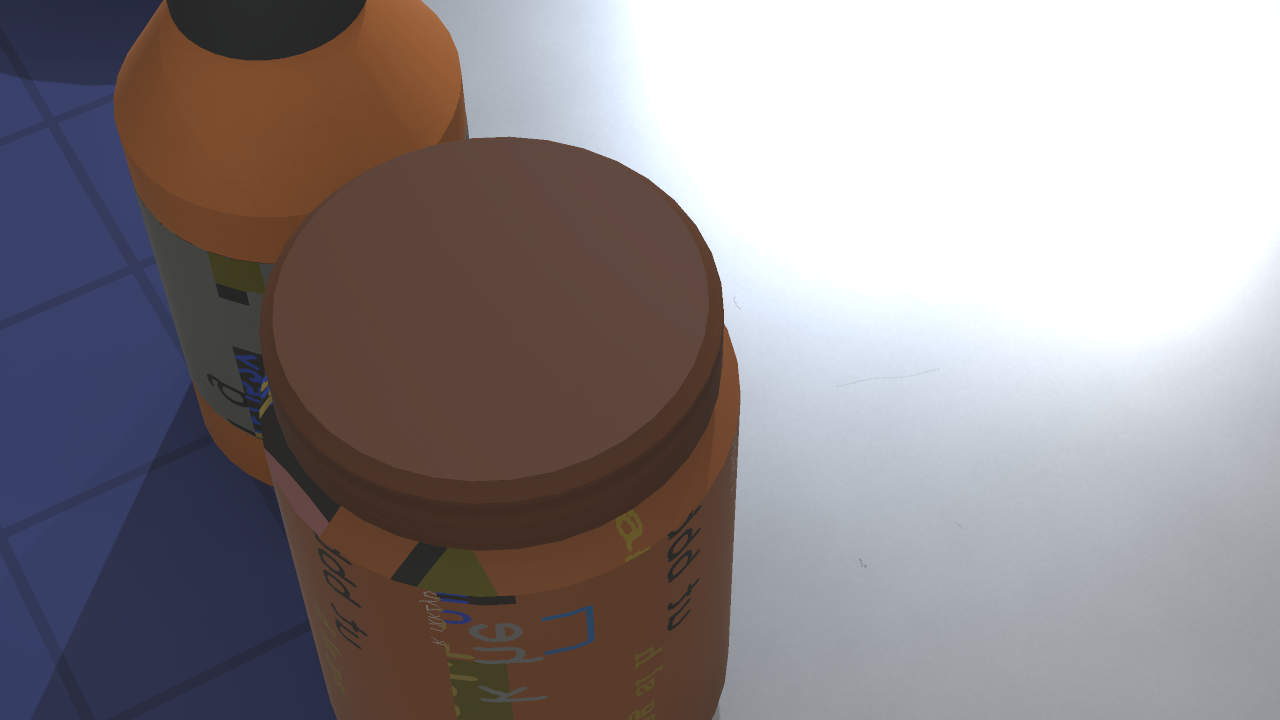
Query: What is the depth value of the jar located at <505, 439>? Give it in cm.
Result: around 27.1 cm
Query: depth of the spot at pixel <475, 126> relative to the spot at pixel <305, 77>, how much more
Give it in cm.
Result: around 12.1 cm
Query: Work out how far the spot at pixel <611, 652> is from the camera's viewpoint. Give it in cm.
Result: around 30.0 cm
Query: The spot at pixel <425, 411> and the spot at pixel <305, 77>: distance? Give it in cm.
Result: around 6.7 cm
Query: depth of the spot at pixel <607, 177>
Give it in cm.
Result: around 29.7 cm
